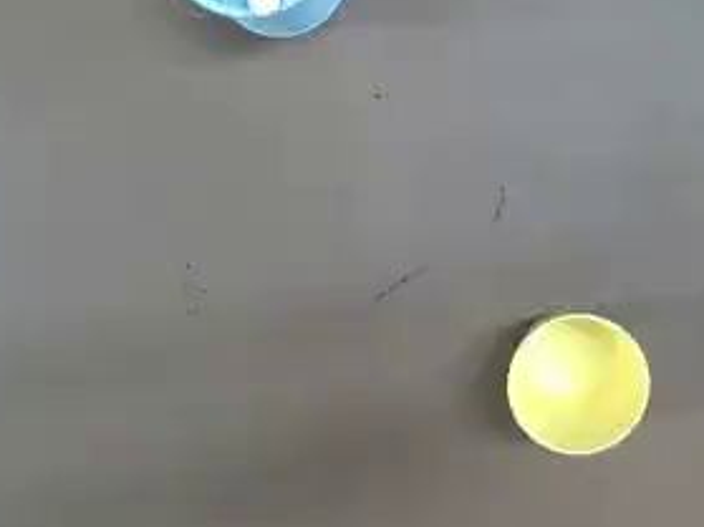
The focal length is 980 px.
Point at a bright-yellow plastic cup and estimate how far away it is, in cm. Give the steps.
Pixel: (576, 376)
Endpoints: (579, 313), (579, 455)
Apparent size = 455 - 313 = 142 px
True size ≈ 7.6 cm
Depth = focal length × true size / apparent size = 980 × 7.6 / 142 = 52.5 cm
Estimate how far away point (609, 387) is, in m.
0.539
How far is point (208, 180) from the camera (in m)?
0.586
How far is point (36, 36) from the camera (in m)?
0.576
